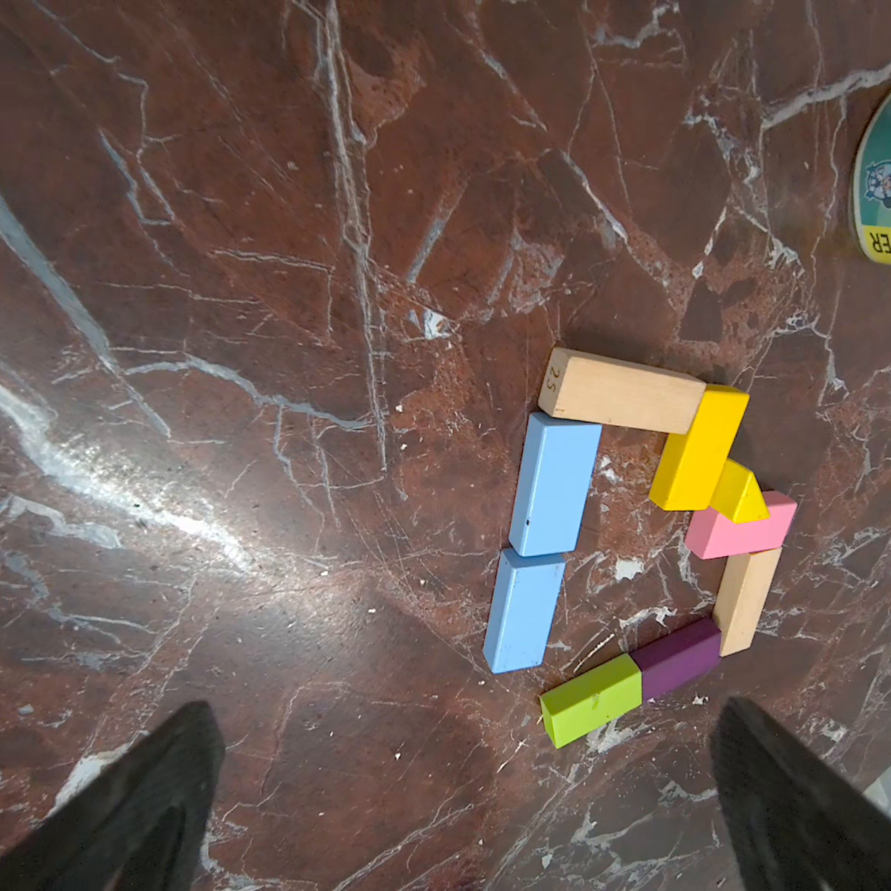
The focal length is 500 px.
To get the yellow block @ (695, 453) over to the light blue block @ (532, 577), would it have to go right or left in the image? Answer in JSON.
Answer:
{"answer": "left"}
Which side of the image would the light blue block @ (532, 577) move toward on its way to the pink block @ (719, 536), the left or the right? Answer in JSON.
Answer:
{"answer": "right"}
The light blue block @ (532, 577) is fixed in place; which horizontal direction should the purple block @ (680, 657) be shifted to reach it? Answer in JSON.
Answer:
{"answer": "left"}
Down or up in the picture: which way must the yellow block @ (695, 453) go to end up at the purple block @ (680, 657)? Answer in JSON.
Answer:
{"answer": "down"}
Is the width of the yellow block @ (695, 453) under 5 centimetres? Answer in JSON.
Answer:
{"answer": true}
